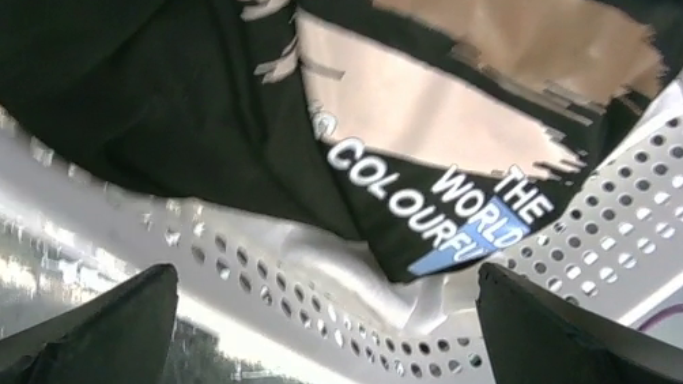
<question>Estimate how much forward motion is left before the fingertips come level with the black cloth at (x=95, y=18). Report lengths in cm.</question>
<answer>~3.4 centimeters.</answer>
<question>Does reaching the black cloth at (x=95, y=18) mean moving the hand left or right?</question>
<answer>Left.</answer>
